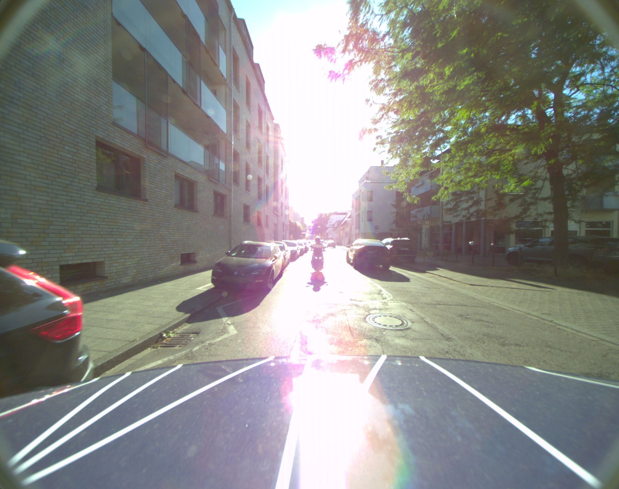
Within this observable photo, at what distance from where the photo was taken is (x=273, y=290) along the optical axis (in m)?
7.37

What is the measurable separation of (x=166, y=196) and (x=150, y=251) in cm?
198

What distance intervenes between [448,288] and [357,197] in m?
30.4

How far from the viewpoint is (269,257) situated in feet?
27.1

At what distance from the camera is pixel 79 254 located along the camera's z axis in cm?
484

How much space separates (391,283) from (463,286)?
103 inches

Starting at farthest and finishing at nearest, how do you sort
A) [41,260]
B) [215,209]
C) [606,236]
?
[606,236]
[215,209]
[41,260]

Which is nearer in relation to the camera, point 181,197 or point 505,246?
point 181,197

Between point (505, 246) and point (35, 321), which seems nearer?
point (35, 321)

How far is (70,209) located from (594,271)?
670 inches

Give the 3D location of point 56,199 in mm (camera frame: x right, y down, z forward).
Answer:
(-5165, -966, 4417)

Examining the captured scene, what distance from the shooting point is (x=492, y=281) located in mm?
9365

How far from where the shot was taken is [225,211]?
11734mm

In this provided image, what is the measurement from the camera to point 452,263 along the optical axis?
51.9 ft

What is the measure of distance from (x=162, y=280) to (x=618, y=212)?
93.7 feet

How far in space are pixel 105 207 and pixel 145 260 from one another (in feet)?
6.02

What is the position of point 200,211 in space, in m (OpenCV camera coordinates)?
(-4.77, -1.54, 9.45)

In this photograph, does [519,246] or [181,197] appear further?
[519,246]

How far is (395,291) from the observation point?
7.63 meters

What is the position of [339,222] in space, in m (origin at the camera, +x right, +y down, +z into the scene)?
(10.70, -8.96, 79.77)

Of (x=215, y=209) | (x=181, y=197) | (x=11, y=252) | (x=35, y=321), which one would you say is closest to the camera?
(x=35, y=321)

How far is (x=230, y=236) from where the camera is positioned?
40.0 ft

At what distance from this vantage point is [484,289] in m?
7.91
